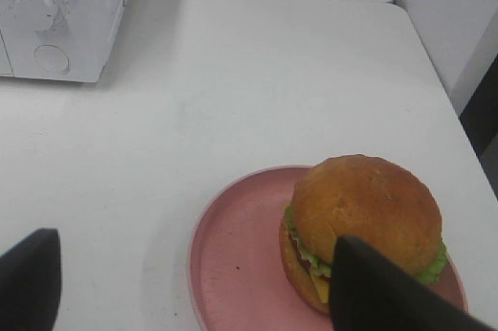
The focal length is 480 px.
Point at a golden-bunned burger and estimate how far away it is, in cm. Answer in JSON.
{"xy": [364, 210], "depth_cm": 31.1}
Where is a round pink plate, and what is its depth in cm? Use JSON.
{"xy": [239, 264], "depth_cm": 39.4}
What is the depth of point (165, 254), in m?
0.402
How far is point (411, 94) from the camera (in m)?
0.556
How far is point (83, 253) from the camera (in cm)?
40.2
